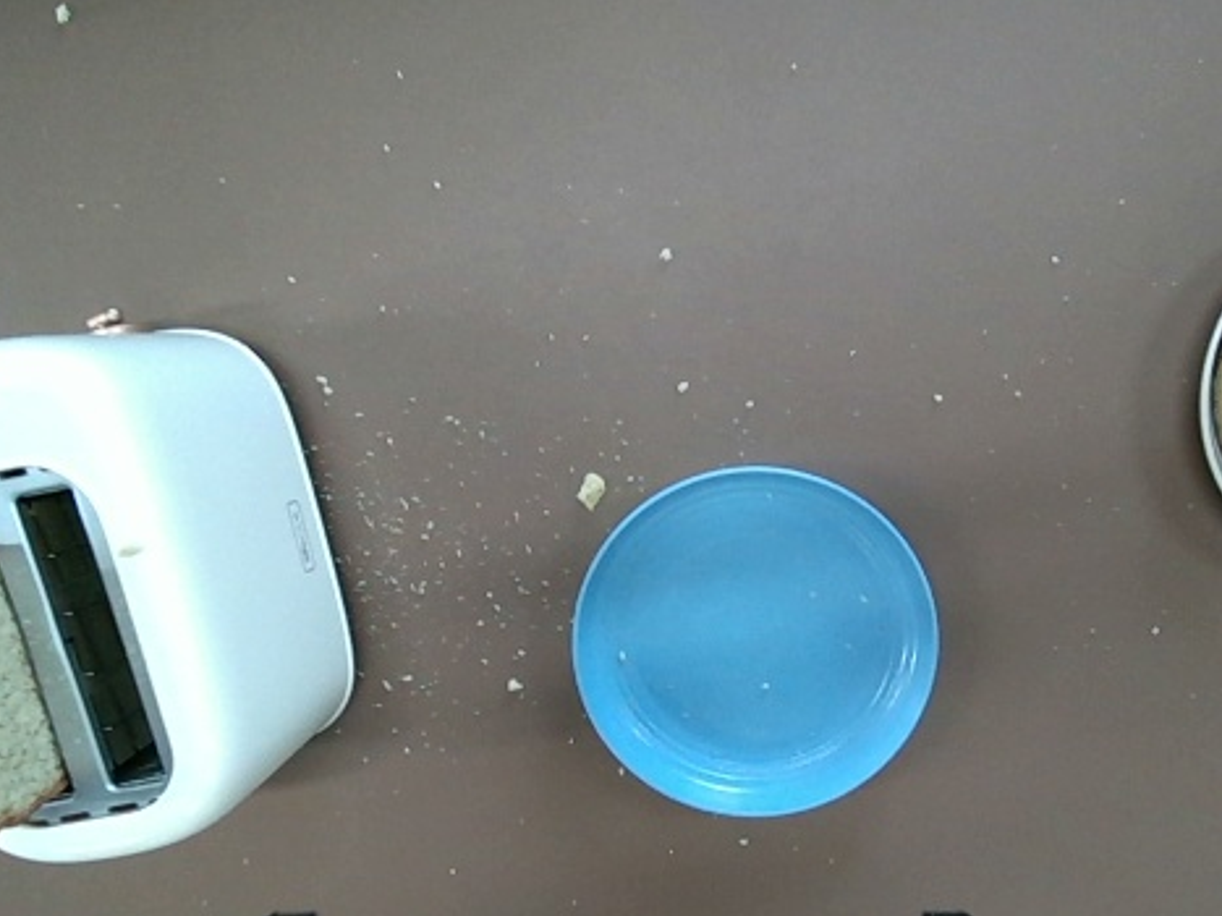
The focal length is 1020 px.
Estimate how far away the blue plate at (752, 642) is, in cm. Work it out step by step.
Actual size ≈ 19.5 cm
Edges: (574, 641), (935, 641)
Size in pixels = 935 - 574 = 361 px
Depth = focal length · actual size / size in pixels = 1020 · 19.5 / 361 = 55.1 cm
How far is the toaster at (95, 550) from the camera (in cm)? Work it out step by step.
Actual size ≈ 21.2 cm
Edges: (25, 339), (190, 833)
Size in pixels = √((190 - 25)² + (833 - 339)²) = 521 px
Depth = focal length · actual size / size in pixels = 1020 · 21.2 / 521 = 41.5 cm
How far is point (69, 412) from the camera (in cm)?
39.3
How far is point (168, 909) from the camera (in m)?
0.62
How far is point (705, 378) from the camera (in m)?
0.54
